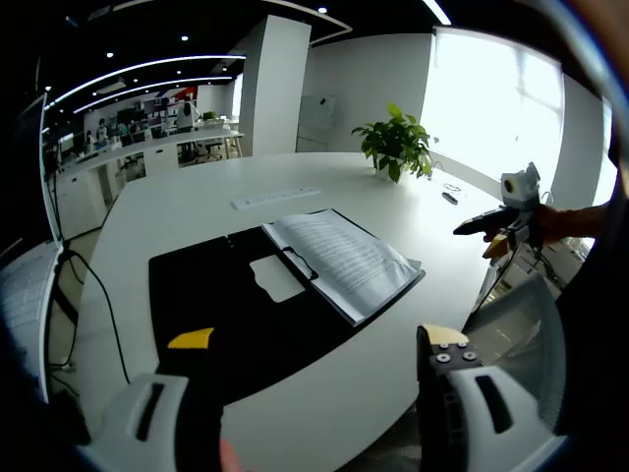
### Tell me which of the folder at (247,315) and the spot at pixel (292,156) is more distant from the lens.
spot at pixel (292,156)

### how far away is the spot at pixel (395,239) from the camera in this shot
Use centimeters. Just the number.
50.1

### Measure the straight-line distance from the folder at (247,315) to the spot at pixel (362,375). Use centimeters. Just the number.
18.1

